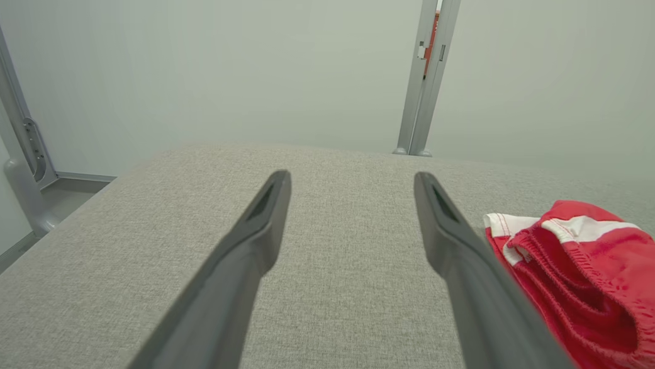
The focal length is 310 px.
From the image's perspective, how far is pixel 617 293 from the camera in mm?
183

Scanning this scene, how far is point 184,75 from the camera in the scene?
2.406 feet

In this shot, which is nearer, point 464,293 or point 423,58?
point 464,293

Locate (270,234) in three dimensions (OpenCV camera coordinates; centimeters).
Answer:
(-1.5, 1.3, 8.4)

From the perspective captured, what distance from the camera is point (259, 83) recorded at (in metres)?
0.727

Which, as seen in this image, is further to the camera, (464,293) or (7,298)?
(7,298)

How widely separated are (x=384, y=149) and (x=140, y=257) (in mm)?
621

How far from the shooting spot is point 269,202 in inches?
3.54

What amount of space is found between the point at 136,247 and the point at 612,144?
100.1cm

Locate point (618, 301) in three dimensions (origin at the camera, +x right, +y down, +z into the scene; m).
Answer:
(0.178, 0.073, 0.177)

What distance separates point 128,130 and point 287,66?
47.3 cm

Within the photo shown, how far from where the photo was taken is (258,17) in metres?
0.651

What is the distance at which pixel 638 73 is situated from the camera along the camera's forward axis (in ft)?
2.049

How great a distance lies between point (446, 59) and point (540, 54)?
8.06 inches

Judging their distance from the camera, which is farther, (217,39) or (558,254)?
(217,39)

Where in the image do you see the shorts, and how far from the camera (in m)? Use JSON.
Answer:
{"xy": [620, 288], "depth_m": 0.192}

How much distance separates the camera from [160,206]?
0.336 metres

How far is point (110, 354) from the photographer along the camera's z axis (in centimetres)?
20.6
